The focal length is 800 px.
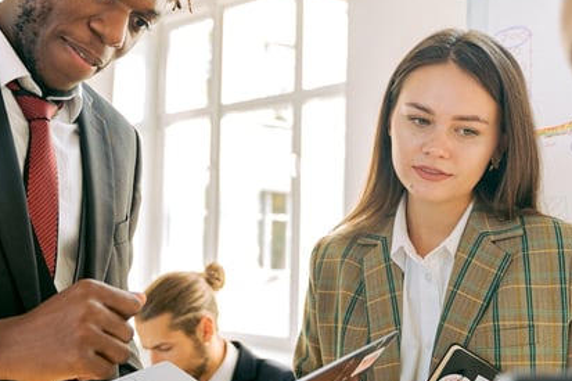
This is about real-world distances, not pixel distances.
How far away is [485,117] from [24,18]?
0.85 m

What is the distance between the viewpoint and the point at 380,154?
163 cm

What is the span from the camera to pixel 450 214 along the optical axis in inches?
61.0

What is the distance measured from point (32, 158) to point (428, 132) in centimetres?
72

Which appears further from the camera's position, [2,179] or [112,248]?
[112,248]

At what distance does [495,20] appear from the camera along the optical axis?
2031 millimetres

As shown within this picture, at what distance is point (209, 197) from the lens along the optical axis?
4.01m

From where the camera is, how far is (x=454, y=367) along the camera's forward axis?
4.33 feet

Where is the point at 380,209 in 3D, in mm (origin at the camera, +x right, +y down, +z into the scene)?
(186, 38, 1614)

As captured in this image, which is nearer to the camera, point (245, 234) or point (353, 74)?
point (353, 74)

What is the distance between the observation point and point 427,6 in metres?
2.52

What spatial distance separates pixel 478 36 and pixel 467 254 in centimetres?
43

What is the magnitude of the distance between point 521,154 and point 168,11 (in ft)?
9.79

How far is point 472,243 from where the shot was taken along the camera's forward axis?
1465 millimetres

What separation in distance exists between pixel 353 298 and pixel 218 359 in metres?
1.17

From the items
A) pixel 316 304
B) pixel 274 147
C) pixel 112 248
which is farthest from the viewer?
pixel 274 147

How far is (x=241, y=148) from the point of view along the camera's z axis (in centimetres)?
396

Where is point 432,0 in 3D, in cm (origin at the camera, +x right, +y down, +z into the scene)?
(45, -59, 251)

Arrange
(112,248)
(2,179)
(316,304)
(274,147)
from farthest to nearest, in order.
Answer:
(274,147)
(316,304)
(112,248)
(2,179)

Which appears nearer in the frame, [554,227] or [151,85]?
[554,227]

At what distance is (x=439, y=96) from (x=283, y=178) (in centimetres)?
226

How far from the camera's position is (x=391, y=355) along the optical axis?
1.45 m

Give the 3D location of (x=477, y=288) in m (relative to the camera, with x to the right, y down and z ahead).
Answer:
(0.33, 0.17, 1.43)
